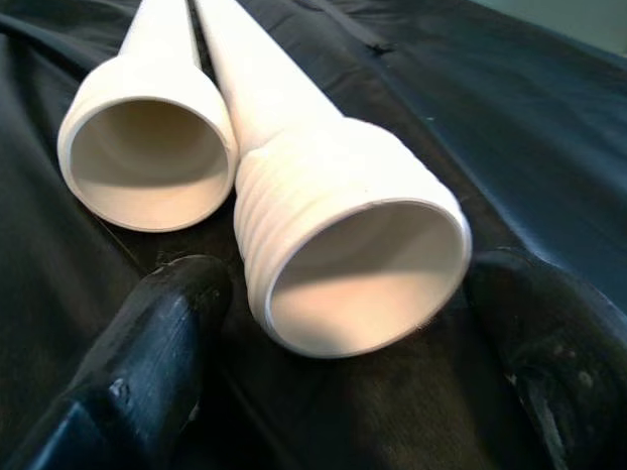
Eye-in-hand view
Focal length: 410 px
Given the surface at (406, 160) and the surface at (198, 172), the farther one from the lens is the surface at (198, 172).
Seen from the camera, the surface at (450, 357) lies at a depth of 9.7 cm.
The distance from the camera to the surface at (338, 163) is 7.8 cm.
